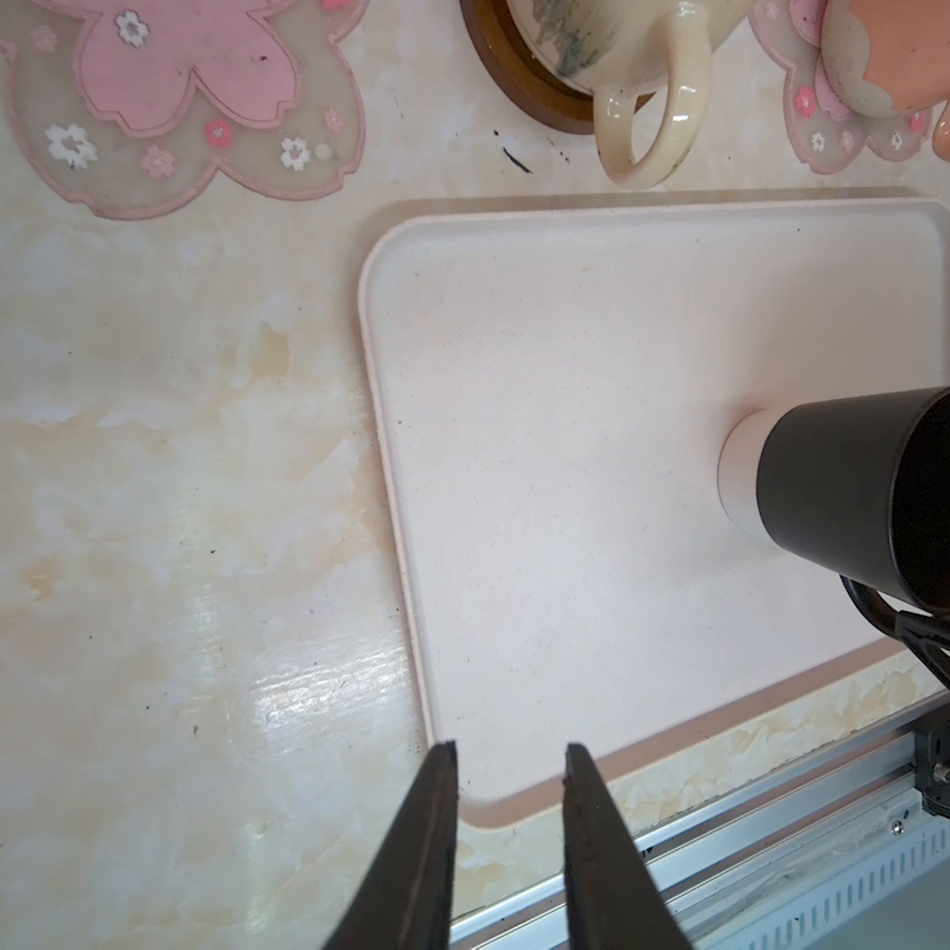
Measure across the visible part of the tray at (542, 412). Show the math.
True span ≈ 27.5 cm
Opposite edges: (652, 205), (706, 736)
Apparent span = √((706 - 652)² + (736 - 205)²) = 534 px
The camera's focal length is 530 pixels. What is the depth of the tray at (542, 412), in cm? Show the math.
Distance = focal length × true span / apparent span = 530 × 27.5 / 534 = 27.3 cm
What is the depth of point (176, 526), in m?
0.211
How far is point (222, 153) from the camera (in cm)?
20.5
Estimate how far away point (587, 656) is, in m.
0.280
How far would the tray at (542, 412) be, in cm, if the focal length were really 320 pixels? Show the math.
Distance = focal length × true span / apparent span = 320 × 27.5 / 534 = 16.5 cm
